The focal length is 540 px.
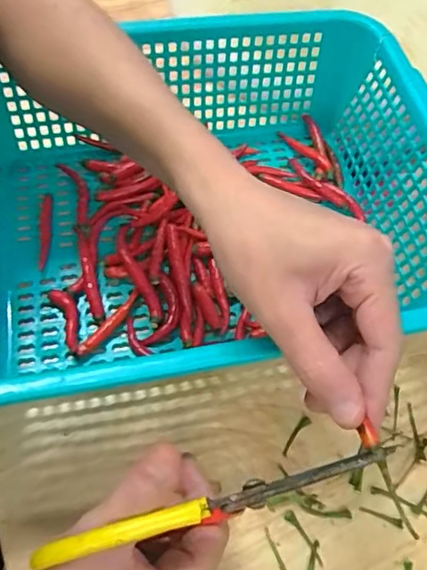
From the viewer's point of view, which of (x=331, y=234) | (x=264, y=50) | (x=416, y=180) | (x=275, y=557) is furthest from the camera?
(x=264, y=50)

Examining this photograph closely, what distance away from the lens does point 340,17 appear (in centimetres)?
44.9

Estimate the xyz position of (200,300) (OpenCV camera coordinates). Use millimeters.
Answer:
(-11, 9, 433)

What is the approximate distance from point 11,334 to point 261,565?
9.47 inches

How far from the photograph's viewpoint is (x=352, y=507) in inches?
15.22

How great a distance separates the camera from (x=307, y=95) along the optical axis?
0.511 m

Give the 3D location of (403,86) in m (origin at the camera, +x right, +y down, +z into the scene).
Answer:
(0.156, -0.165, 0.426)

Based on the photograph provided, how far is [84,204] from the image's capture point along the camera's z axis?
472 mm

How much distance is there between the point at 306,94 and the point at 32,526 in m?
0.425

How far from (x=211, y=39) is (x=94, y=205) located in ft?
0.583

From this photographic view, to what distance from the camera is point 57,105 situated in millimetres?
354

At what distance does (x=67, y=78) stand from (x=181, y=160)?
0.345 ft

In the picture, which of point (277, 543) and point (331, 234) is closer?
point (331, 234)

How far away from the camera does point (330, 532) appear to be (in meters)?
0.379

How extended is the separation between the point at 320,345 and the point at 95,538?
0.141 m

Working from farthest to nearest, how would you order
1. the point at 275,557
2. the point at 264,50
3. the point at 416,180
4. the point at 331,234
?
the point at 264,50 > the point at 416,180 > the point at 275,557 > the point at 331,234

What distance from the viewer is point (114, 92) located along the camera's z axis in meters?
0.308

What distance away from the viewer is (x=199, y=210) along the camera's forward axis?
281mm

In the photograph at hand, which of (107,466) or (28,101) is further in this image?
(28,101)

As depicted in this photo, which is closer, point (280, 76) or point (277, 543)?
point (277, 543)

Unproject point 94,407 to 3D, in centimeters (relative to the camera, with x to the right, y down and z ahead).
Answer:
(-8.7, 8.6, 40.6)

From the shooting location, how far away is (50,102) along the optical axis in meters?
0.355

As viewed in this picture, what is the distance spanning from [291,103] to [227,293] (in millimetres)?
209
